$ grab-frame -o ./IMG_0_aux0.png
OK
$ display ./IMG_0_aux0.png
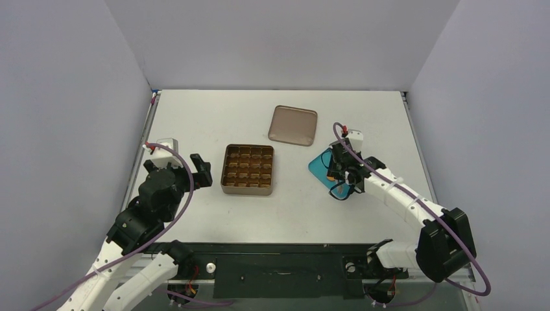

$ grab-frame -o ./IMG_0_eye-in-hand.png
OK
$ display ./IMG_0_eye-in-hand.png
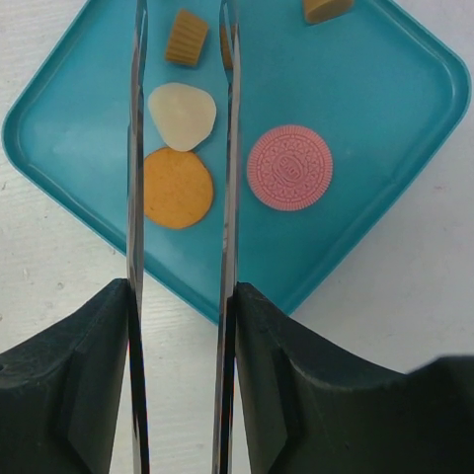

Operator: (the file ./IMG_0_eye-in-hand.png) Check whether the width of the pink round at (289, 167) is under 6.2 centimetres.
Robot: Yes.
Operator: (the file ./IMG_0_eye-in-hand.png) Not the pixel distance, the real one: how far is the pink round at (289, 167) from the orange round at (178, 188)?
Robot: 5.9 centimetres.
